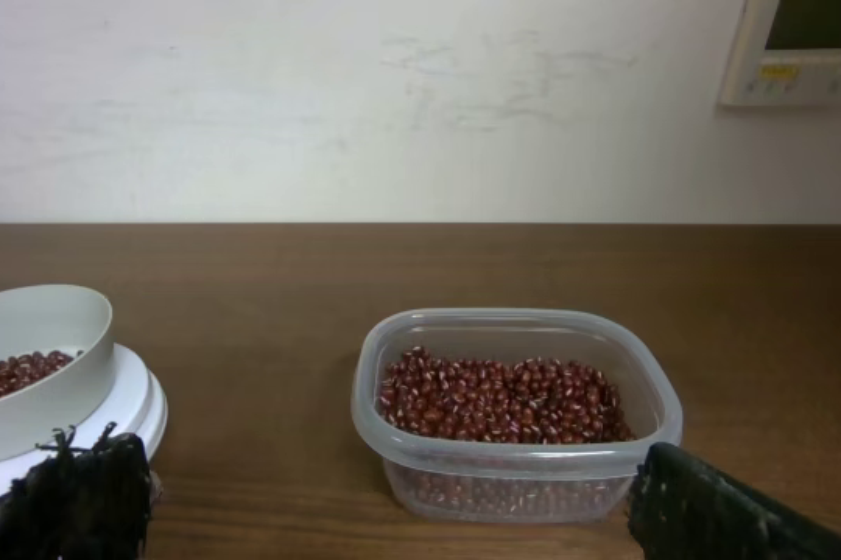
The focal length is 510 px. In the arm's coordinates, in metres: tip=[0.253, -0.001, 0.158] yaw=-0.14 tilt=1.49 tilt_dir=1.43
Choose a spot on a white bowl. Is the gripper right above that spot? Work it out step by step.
White bowl: at (38, 318)
Where the gripper would land: below the image
Offset right in the image ≈ -0.240 m
Offset up in the image ≈ 0.207 m
Image right, in the arm's axes = (cos(yaw), sin(yaw)) = (cos(-0.14), sin(-0.14)) = (0.990, -0.140)
Image up, in the arm's axes = (-sin(yaw), cos(yaw)) = (0.140, 0.990)
Move = offset right · image right + offset up · image up = -0.240 · (0.990, -0.140) + 0.207 · (0.140, 0.990) = (-0.209, 0.239) m
Target = tip + move = (0.253, -0.001) + (-0.209, 0.239) = (0.044, 0.238) m
Distance to move = √((-0.209)² + 0.239²) = 0.317 m
Lined up (within 0.02 m)? 0.317 ≥ 0.02, so no
